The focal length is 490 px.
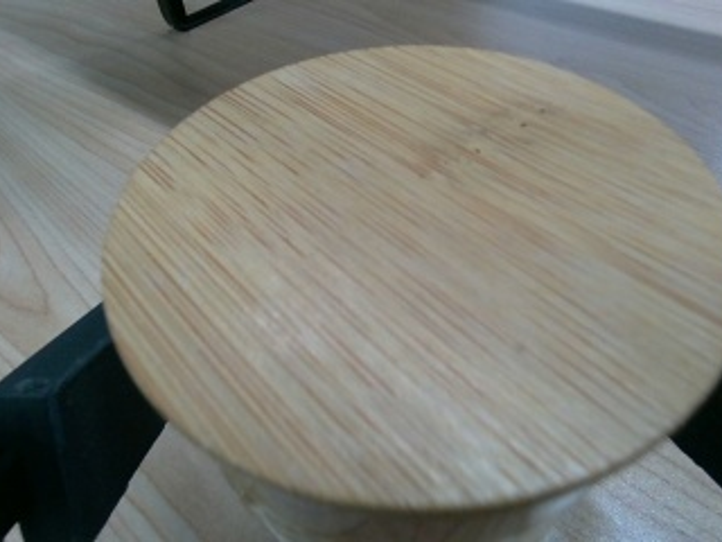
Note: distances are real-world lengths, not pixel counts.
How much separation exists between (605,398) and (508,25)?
0.905 feet

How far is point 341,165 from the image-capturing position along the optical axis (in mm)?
72

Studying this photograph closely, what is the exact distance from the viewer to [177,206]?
69mm

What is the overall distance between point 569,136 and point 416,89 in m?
0.03

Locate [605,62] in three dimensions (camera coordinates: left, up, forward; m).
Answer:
(-0.121, 0.104, 0.241)

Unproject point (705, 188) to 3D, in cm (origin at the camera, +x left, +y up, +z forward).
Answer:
(-4.6, 1.1, 6.5)

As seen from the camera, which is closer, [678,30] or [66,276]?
[66,276]

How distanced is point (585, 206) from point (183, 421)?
0.181ft

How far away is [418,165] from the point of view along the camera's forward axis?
0.232ft

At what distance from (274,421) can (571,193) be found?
1.89 inches

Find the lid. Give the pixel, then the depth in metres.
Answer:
(427, 272), 0.059 metres

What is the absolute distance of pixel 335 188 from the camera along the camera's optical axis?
0.07m

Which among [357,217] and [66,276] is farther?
[66,276]

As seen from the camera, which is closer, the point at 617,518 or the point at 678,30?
the point at 617,518

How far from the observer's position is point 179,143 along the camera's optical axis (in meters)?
0.08

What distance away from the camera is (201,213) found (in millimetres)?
68

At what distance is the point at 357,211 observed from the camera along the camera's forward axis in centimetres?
6.6

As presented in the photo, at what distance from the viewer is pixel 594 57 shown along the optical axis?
0.806 feet
